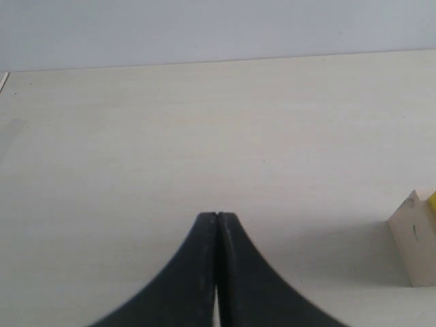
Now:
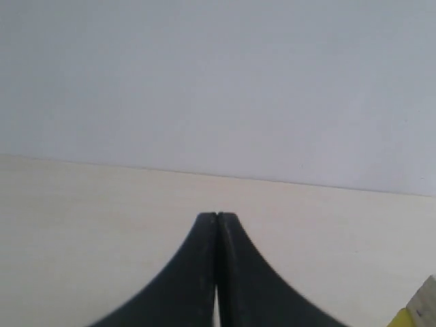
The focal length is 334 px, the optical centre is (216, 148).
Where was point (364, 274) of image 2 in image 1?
[410, 140]
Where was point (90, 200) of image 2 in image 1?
[123, 104]
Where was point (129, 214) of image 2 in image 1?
[163, 113]
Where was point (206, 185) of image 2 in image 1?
[236, 73]
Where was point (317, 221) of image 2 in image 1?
[358, 93]
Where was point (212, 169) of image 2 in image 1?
[240, 55]
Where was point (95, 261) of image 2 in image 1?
[140, 161]
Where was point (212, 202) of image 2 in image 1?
[244, 90]
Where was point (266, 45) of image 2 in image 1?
out of view
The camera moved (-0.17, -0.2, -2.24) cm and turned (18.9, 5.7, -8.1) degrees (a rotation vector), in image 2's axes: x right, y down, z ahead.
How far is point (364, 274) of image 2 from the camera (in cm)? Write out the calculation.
Match in image 1: (410, 140)
Lens distortion: small
Without the rotation = (410, 140) rotated by (-18.9, -5.7, 8.1) degrees = (369, 277)
Disparity in x = 369 - 364 = 5 px, too small to triangulate
Depth by eye ≈ 52.6 cm
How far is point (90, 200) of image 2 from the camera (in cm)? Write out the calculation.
Match in image 1: (123, 104)
Lens distortion: small
Without the rotation = (123, 104) rotated by (-18.9, -5.7, 8.1) degrees = (85, 200)
Disparity in x = 85 - 90 = -5 px, too small to triangulate
Depth by eye ≈ 57.4 cm
